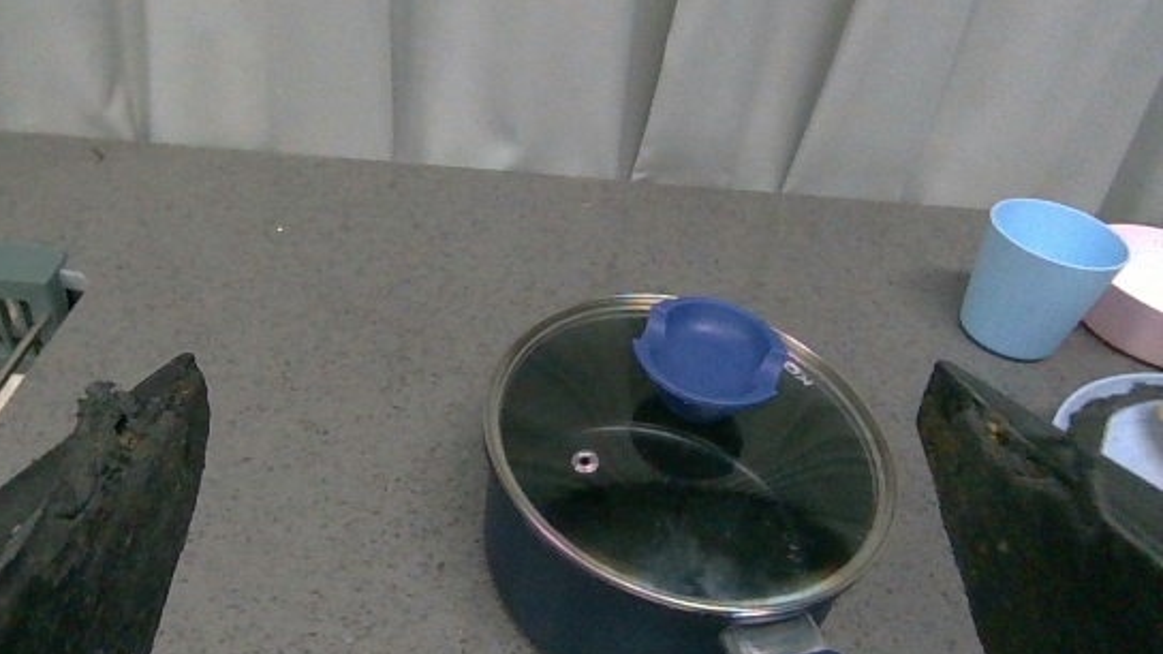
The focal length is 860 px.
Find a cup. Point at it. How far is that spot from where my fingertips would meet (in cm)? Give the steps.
Where the fingertips would meet: pixel (564, 386), depth ≈ 10.2 cm
Cup: pixel (1046, 261), depth ≈ 50.4 cm
Ahead = object depth - fingertip depth = 50.4 - 10.2 = 40.2 cm
Right of the fingertips ≈ 32.8 cm
Down from the fingertips ≈ -0.1 cm
Distance = √(ahead² + right² + down²) = √(40.2² + 32.8² + (-0.1)²) = 51.9 cm
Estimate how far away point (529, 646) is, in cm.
36.5
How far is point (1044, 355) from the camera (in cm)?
54.5
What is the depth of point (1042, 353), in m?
0.542
